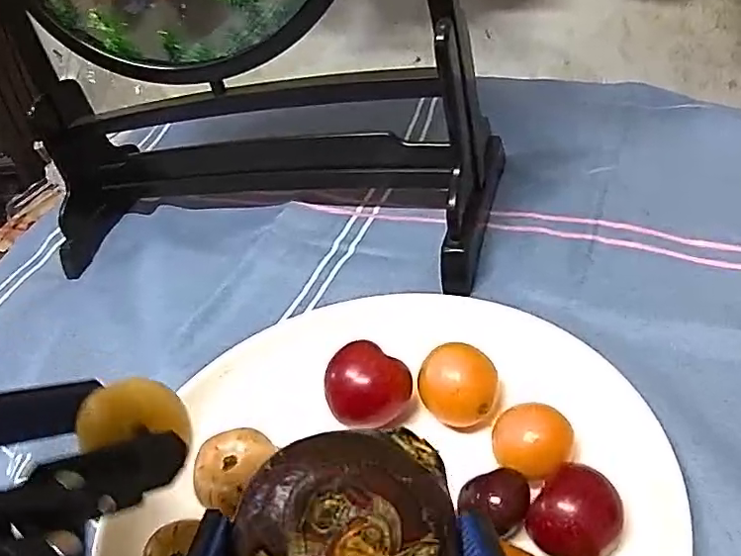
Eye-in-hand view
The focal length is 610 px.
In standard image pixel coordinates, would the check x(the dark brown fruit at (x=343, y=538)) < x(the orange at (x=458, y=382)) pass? yes
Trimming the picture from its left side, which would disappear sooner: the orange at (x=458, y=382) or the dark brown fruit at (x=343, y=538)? the dark brown fruit
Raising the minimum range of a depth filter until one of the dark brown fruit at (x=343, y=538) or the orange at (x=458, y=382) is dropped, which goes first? the dark brown fruit
